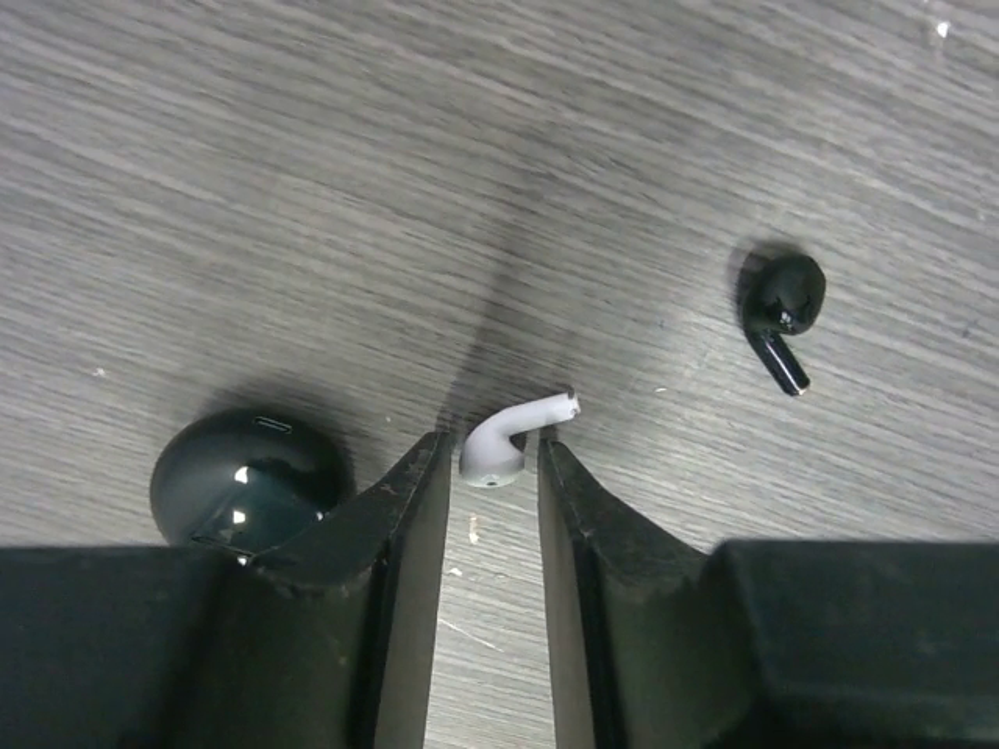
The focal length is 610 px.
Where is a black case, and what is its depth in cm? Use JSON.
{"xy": [247, 478], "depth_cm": 13.5}
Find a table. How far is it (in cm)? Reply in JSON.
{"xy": [312, 141], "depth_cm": 11.8}
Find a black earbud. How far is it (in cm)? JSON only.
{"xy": [781, 312], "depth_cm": 12.0}
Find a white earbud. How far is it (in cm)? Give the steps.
Position in the image: (500, 443)
Opposite edges: (466, 484), (549, 396)
Size in pixels = √((549 − 466)² + (484 − 396)²) = 121 px
Actual size ≈ 3.1 cm
Depth = focal length × actual size / size in pixels = 610 × 3.1 / 121 = 15.6 cm
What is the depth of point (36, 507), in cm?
17.0
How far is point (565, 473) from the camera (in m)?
0.11
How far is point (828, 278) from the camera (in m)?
0.13
